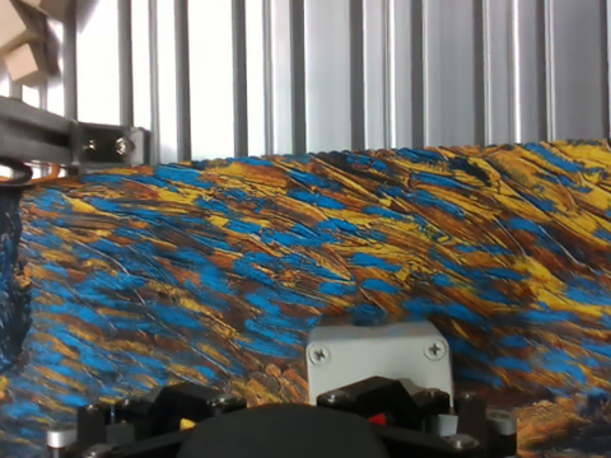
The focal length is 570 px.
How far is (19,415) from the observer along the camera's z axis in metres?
0.403

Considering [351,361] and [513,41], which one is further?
[513,41]

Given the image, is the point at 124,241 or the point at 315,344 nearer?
the point at 315,344

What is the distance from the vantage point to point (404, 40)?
38.3 cm

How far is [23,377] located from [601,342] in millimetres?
389

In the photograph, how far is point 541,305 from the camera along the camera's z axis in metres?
0.377

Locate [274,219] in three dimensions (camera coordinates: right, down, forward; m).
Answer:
(-0.021, -0.006, 0.389)

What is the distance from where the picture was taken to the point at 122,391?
1.302 ft

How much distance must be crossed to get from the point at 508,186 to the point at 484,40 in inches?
3.82

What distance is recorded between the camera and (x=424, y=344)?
0.986 ft

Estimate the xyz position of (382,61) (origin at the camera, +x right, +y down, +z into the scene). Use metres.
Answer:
(0.051, -0.112, 0.384)

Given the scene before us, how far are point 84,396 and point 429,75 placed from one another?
1.054ft

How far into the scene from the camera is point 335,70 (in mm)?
386

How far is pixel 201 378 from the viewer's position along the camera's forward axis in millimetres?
393

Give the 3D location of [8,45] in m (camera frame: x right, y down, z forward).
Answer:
(-0.197, -0.122, 0.378)

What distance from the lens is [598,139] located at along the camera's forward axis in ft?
1.229

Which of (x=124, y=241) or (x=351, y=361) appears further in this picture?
(x=124, y=241)

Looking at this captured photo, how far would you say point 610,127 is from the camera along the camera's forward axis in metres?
0.374

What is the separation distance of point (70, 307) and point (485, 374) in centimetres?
28.4

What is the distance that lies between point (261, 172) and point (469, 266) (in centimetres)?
15.1

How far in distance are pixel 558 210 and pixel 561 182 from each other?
0.060ft
